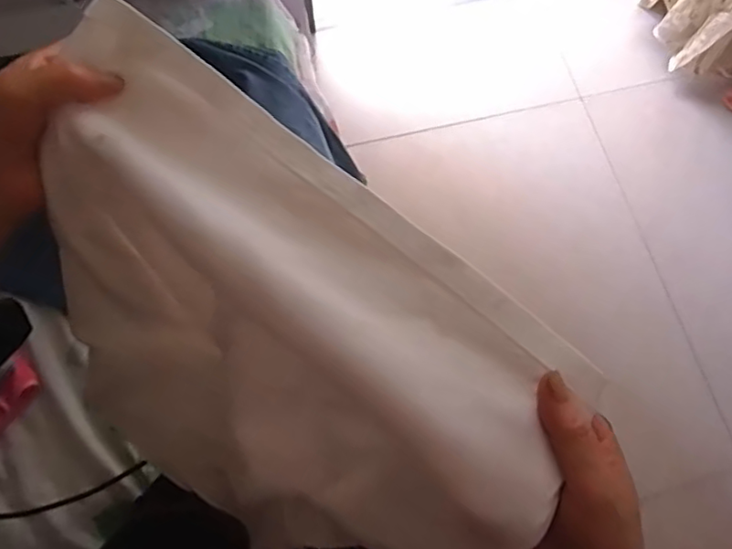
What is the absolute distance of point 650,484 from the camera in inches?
40.77

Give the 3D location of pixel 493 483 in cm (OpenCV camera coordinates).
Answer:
(6.3, 10.0, 29.8)

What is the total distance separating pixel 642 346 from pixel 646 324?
1.62 inches

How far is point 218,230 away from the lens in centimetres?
32.5

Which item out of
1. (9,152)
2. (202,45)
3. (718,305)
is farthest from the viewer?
(718,305)

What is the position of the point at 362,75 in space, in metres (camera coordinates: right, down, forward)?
(-0.007, -0.453, 1.262)

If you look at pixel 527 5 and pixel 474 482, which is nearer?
pixel 474 482

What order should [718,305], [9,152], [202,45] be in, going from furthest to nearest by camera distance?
[718,305] → [202,45] → [9,152]

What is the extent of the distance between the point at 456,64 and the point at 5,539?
1192 millimetres

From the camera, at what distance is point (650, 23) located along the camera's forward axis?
1276mm

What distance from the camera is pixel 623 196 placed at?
3.873ft

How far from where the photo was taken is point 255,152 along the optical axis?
33.5cm

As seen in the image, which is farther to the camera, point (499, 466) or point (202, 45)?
point (202, 45)

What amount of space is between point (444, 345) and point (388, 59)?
3.718ft

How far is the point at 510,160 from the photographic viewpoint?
121.8cm

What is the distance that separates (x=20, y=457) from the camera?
2.096 ft

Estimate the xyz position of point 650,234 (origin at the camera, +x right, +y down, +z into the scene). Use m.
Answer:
(0.608, -0.091, 1.208)

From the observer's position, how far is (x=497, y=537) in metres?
0.30

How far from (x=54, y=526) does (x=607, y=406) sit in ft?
2.90

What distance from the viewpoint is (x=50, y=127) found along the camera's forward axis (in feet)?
1.09

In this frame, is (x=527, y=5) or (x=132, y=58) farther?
(x=527, y=5)

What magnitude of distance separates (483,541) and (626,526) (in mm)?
71

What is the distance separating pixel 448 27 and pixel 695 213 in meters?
0.72
